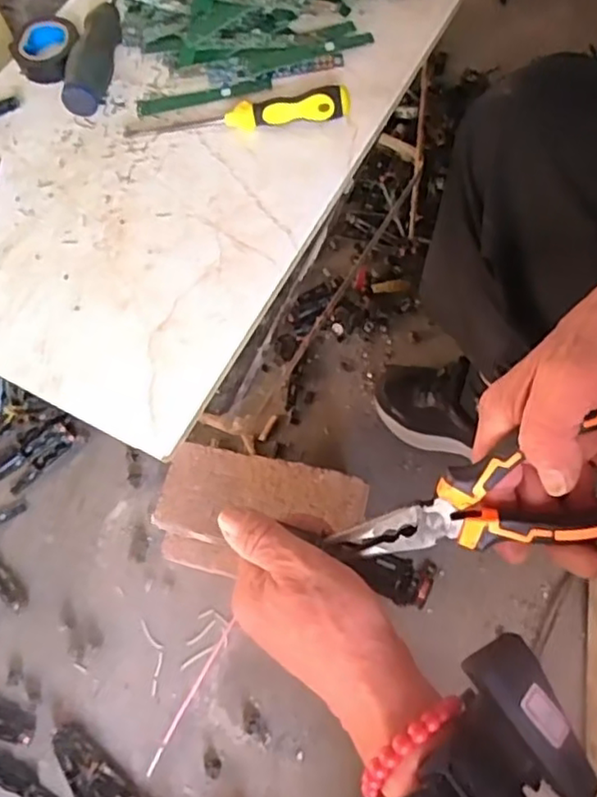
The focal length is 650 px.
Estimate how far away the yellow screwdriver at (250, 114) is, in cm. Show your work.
Opposite edges: (125, 136), (350, 97)
True size across the line of sight ≈ 16.0 cm
Size in pixels = √((350 - 125)² + (136 - 97)²) = 228 px
Distance = focal length × true size / size in pixels = 650 × 16.0 / 228 = 45.6 cm
